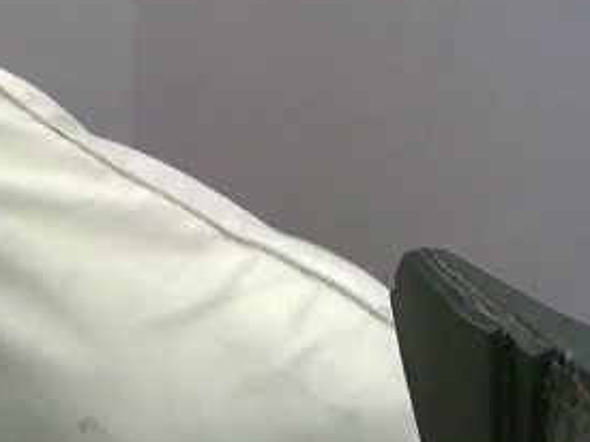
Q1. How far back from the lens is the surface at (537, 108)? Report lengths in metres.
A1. About 0.648m.

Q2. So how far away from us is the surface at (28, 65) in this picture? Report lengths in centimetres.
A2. About 90.1cm.

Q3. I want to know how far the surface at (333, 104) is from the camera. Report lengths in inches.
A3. About 31.0in.

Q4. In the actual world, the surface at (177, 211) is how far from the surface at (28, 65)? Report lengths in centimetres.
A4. About 68.6cm.

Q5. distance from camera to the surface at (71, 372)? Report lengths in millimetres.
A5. About 266mm.

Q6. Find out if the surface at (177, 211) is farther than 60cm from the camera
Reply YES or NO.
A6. NO.

